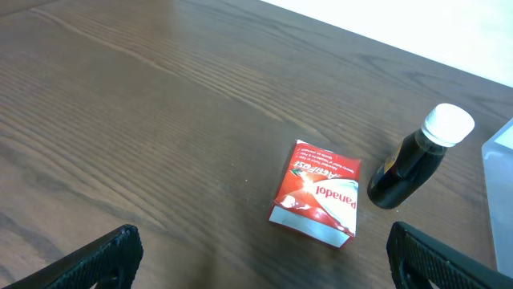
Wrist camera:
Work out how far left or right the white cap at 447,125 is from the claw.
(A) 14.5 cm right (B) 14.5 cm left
A
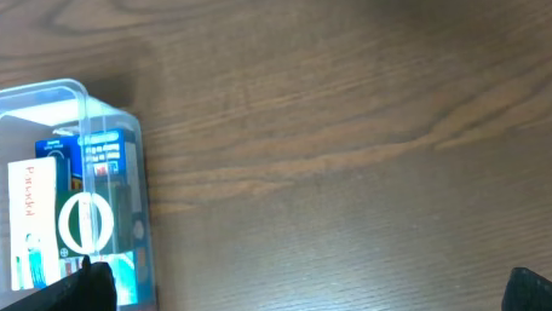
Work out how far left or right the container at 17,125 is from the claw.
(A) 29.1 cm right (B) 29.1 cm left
B
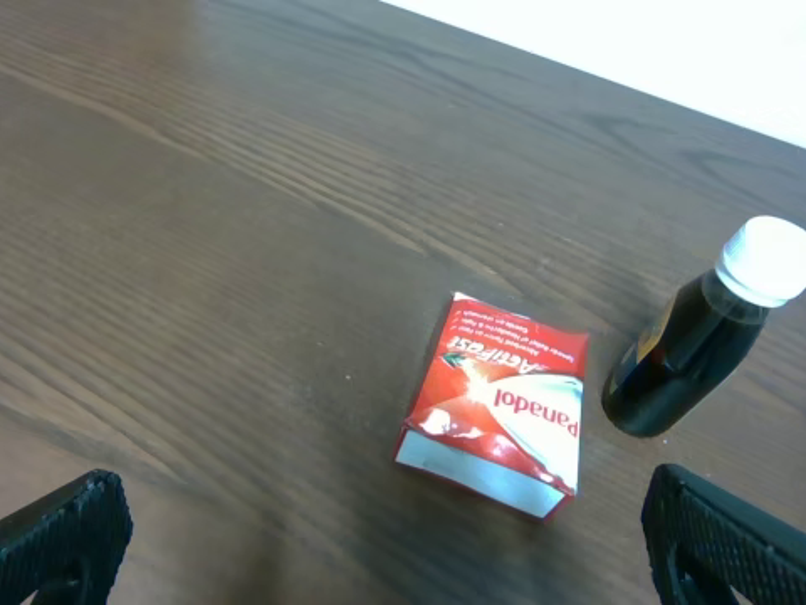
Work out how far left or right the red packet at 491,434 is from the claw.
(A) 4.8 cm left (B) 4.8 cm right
B
